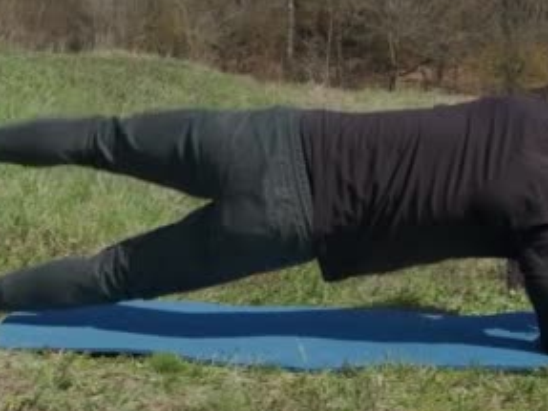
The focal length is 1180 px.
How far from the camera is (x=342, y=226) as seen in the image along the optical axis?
4.32 m

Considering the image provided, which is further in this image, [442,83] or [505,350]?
[442,83]

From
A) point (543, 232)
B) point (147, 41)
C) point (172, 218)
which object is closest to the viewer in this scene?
point (543, 232)

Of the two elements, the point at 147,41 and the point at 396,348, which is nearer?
the point at 396,348

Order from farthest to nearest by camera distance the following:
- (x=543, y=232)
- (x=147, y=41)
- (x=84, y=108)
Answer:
(x=147, y=41) → (x=84, y=108) → (x=543, y=232)

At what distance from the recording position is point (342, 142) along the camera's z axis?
432cm

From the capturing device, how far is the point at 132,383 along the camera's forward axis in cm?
412

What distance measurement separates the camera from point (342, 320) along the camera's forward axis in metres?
5.05

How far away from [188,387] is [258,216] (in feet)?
2.14

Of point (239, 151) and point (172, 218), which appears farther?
point (172, 218)

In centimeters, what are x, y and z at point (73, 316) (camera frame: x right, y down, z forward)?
(-82, 45, 485)

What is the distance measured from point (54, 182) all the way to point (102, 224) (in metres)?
0.63

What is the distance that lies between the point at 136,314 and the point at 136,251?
0.60 meters

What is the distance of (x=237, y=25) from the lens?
3728cm

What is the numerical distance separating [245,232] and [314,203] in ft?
0.89

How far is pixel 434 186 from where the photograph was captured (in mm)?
4260

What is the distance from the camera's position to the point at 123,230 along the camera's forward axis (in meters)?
6.81

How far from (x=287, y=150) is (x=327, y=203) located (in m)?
0.24

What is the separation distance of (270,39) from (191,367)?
115 feet

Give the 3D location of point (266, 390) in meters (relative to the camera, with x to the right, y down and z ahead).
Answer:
(-0.03, 0.65, 4.12)

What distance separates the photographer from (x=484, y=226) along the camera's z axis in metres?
4.24

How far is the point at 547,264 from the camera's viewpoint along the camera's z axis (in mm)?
4217

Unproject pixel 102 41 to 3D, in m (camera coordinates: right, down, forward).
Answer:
(-4.50, -4.31, 30.96)
